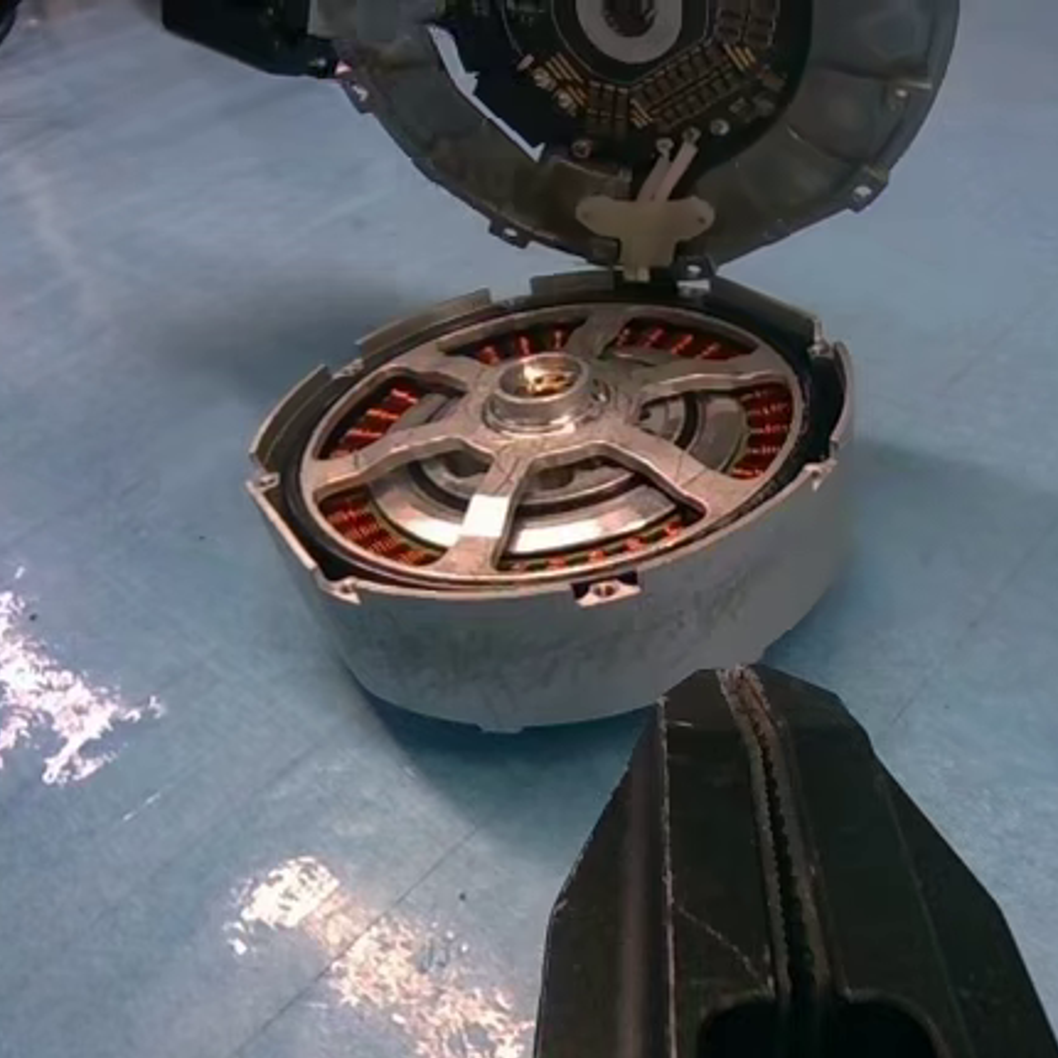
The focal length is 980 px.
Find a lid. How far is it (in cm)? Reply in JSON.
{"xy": [640, 136], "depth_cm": 17.8}
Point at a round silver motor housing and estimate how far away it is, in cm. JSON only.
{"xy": [574, 640], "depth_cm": 13.2}
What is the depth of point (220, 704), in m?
0.17
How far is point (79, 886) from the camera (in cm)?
14.4
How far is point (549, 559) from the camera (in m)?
0.14
